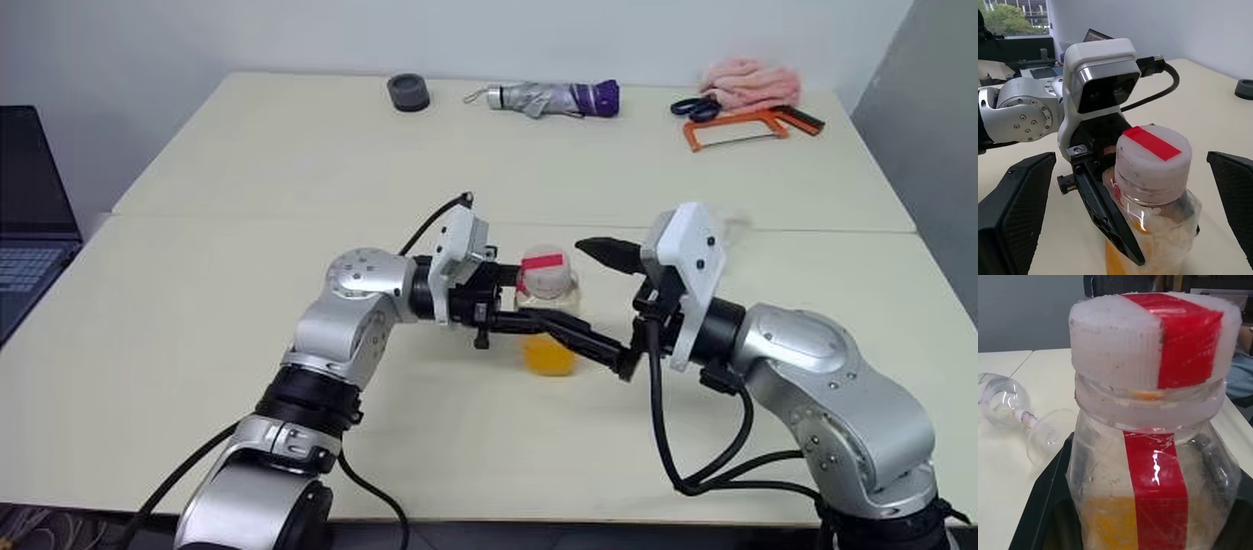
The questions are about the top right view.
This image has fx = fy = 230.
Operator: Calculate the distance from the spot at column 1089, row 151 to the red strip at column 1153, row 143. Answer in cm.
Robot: About 6.2 cm apart.
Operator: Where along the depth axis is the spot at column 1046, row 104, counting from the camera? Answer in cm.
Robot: It's about 22.4 cm away.
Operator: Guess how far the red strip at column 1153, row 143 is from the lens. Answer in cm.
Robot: That's 11.8 cm.
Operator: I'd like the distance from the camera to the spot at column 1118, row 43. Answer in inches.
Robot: Roughly 5.9 in from the viewpoint.
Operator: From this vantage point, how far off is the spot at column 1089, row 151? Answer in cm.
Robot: Around 16.6 cm.
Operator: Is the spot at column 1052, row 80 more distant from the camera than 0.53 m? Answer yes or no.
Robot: No.
